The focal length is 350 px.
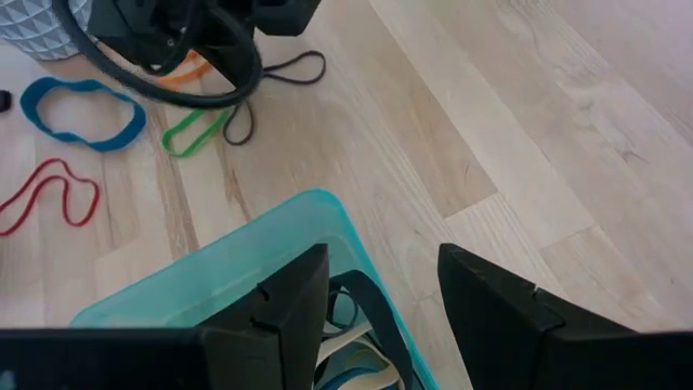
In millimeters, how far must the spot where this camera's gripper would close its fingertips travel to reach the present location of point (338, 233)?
164

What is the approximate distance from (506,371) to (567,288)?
8.02 inches

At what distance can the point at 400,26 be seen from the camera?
0.34m

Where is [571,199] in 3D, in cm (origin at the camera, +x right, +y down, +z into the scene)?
(16.3, 0.2, 25.4)

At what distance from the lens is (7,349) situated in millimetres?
35

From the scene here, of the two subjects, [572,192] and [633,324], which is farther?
[572,192]

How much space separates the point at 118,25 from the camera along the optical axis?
0.20 m

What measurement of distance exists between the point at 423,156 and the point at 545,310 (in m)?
0.23

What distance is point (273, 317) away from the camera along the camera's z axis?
6.1 cm

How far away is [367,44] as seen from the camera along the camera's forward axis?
0.34 meters

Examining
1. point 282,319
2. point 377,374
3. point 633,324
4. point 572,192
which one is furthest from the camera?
point 572,192

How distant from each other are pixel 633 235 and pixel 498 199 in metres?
0.09

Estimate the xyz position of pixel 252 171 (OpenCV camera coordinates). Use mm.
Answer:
(-83, -22, 304)

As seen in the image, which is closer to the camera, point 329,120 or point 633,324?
point 633,324

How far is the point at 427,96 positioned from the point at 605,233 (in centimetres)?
17.0

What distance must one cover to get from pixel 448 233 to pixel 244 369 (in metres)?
0.23

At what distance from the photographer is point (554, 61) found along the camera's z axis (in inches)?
11.77

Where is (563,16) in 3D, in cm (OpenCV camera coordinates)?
(19.5, -16.4, 31.4)

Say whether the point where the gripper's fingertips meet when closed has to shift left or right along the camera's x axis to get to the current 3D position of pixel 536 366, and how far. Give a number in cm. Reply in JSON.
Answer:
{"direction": "right", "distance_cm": 2.2}

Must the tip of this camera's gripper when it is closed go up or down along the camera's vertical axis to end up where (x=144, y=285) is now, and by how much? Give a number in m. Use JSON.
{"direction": "down", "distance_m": 0.036}

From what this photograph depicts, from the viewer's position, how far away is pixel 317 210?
237 millimetres

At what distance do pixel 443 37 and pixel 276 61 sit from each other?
162 millimetres

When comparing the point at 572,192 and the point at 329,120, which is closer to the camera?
the point at 572,192

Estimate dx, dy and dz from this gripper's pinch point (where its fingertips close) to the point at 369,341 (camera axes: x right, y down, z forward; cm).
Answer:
(0.3, 7.2, 11.0)

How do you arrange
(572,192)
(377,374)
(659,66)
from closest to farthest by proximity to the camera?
1. (377,374)
2. (572,192)
3. (659,66)

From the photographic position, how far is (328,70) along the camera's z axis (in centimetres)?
33.2

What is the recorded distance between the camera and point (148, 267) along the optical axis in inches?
11.25
